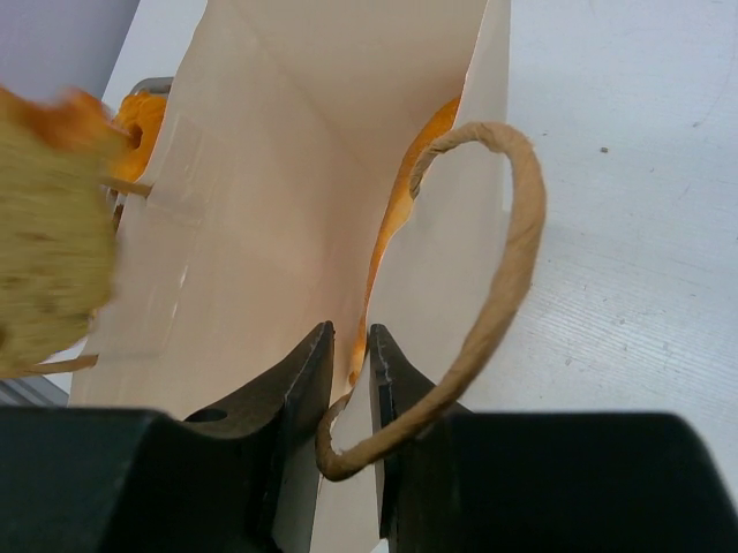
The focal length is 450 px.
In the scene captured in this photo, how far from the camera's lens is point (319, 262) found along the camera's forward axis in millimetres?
349

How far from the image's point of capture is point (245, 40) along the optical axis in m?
0.219

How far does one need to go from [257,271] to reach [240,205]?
1.82 inches

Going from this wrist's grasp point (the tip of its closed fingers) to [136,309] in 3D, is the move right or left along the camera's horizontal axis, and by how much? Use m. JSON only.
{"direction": "left", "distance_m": 0.098}

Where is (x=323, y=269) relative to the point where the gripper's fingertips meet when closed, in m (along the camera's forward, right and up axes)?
(0.206, -0.030, 0.028)

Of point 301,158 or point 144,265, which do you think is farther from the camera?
point 301,158

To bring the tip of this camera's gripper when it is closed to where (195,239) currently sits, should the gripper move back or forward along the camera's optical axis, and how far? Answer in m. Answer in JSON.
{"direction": "forward", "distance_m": 0.077}

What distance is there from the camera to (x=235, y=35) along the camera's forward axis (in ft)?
0.696

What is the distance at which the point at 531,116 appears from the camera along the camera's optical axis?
44.1 cm

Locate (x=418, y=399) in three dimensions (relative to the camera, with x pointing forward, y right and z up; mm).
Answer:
(86, 9, -22)

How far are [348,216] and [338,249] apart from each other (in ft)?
0.095

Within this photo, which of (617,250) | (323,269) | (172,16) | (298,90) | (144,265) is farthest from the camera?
(172,16)

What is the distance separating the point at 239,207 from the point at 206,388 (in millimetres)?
105

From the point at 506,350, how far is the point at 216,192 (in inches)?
11.68

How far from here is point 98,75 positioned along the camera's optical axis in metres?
0.720

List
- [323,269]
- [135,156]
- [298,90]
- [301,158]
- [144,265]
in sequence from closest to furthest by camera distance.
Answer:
[144,265] → [298,90] → [301,158] → [323,269] → [135,156]

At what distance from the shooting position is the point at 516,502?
0.098 ft

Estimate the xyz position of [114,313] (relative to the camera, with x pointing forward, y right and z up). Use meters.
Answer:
(0.191, -0.108, -0.013)

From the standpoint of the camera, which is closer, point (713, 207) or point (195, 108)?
point (195, 108)

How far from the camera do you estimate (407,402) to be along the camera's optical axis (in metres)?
0.083

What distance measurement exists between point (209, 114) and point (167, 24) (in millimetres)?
589

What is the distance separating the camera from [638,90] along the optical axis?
40.8 centimetres

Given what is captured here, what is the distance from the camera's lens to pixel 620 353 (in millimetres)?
382

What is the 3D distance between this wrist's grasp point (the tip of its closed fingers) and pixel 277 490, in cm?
9.0

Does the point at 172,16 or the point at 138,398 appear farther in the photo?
the point at 172,16

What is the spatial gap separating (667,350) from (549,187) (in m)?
0.174

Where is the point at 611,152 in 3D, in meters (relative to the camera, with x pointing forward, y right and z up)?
(0.409, 0.221, 0.120)
